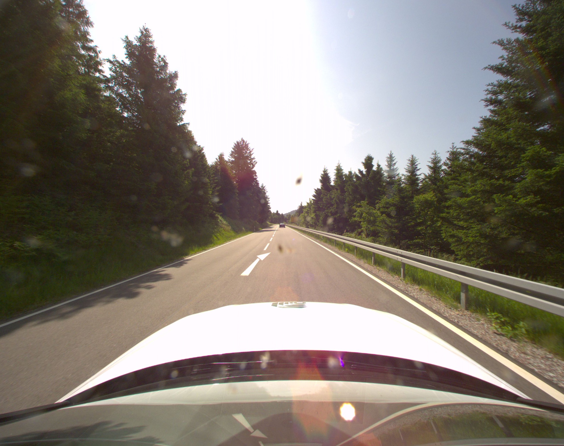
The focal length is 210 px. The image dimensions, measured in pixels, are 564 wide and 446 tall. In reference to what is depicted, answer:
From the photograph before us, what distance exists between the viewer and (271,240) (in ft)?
60.5

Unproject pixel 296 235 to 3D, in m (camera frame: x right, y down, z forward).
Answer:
(1.30, 1.63, 24.87)

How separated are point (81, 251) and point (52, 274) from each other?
1777mm

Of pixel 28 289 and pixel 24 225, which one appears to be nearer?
pixel 28 289

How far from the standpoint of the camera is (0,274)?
226 inches

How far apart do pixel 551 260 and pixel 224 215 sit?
123 feet

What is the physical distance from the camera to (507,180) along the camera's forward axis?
928cm

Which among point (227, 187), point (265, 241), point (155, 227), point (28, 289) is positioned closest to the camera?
point (28, 289)

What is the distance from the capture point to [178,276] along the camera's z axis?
6538 mm

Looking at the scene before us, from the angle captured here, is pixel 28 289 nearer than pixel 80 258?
Yes

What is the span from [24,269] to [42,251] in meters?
1.09

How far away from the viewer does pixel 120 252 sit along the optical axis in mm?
9411

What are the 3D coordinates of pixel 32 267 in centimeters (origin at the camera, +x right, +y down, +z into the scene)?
(-767, 137, 639)

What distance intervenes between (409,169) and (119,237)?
26.8m

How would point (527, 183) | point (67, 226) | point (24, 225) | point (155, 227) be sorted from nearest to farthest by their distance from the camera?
point (527, 183)
point (24, 225)
point (67, 226)
point (155, 227)

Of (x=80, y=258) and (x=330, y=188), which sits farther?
(x=330, y=188)

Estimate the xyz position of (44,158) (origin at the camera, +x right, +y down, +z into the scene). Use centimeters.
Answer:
(-1121, -288, 981)

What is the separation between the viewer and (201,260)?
31.2 ft

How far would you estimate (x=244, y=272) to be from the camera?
21.5 ft

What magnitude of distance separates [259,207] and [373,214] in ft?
175

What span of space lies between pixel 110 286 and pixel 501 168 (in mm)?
15314

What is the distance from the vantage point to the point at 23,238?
7.22 metres

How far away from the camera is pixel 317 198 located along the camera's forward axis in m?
45.3
